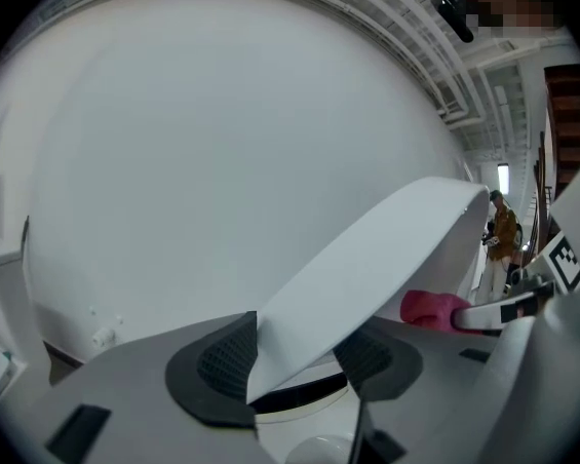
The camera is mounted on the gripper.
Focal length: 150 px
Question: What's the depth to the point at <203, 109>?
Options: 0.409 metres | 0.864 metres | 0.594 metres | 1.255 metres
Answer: 0.409 metres

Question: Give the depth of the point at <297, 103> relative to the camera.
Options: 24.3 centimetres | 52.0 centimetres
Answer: 52.0 centimetres

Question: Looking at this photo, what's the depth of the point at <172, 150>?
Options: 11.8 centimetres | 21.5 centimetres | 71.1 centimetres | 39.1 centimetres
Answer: 39.1 centimetres

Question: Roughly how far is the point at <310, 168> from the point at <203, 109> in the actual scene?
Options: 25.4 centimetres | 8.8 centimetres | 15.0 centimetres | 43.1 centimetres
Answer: 43.1 centimetres

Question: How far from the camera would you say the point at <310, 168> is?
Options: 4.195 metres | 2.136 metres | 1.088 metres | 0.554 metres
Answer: 0.554 metres

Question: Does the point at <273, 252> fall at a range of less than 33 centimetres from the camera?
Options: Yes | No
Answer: No

